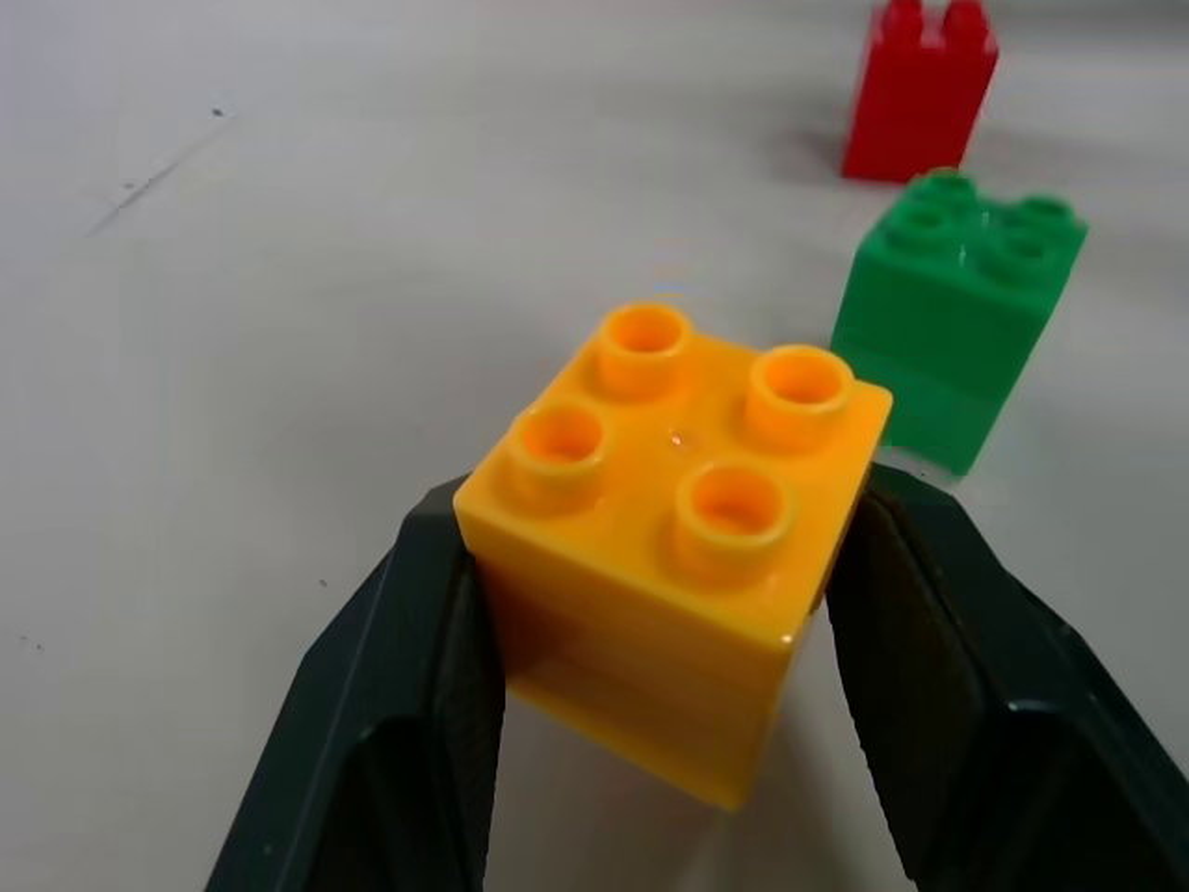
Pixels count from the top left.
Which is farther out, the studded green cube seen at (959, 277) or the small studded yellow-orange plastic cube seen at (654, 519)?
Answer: The studded green cube.
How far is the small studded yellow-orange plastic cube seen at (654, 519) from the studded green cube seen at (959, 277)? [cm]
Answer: Around 7.7 centimeters.
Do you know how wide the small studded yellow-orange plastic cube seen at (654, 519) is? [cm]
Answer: Around 3.5 centimeters.
